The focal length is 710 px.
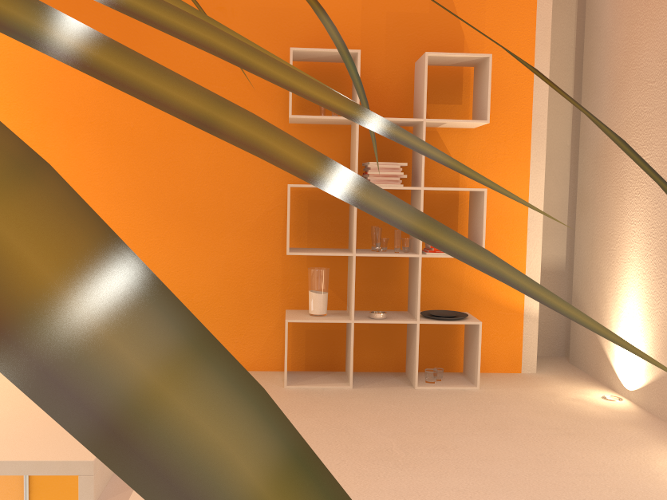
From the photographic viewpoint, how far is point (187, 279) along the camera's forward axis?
4.53 metres

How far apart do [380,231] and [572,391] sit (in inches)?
59.4

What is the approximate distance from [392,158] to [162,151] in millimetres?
1466

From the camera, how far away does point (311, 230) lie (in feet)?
14.9

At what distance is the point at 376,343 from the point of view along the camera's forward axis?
464cm

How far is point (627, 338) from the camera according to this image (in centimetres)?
419

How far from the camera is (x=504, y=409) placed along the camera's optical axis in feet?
12.8

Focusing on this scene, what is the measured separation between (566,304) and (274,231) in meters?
4.29

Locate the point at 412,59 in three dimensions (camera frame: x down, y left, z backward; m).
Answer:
(-1.22, -0.50, -4.50)

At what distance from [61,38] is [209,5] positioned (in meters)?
4.52

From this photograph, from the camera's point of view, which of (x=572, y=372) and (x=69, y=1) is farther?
(x=572, y=372)

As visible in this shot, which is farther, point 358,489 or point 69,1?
point 69,1

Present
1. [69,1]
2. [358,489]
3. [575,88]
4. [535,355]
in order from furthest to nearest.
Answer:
1. [575,88]
2. [535,355]
3. [69,1]
4. [358,489]

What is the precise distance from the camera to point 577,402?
4.08m

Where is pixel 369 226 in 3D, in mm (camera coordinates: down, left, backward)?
(-155, -235, -4577)

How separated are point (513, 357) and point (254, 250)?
1.85 meters

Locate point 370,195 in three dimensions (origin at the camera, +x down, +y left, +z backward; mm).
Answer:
(-18, -12, -232)

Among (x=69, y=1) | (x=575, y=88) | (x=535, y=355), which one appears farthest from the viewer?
(x=575, y=88)

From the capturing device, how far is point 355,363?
4.65 m

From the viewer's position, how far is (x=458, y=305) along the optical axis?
4.66m

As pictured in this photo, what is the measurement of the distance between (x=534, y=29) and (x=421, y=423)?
8.55 feet

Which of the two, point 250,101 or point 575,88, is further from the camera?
point 575,88

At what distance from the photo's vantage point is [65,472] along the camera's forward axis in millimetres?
2268
